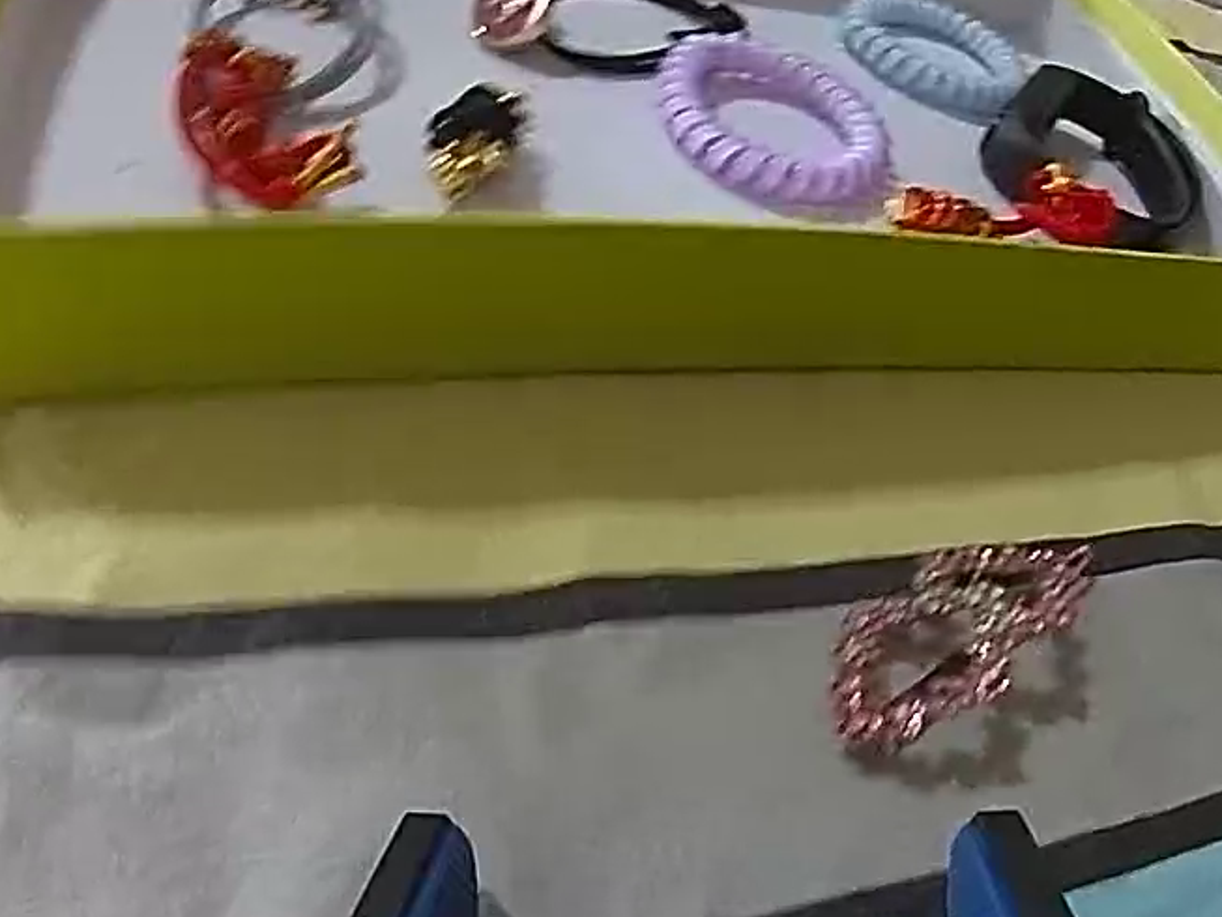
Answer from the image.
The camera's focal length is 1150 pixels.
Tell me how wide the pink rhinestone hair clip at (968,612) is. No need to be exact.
Around 1 inch, I'd say.
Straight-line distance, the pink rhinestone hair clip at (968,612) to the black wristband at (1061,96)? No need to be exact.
Approximately 6 inches.
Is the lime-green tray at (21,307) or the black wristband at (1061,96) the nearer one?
The lime-green tray is nearer.
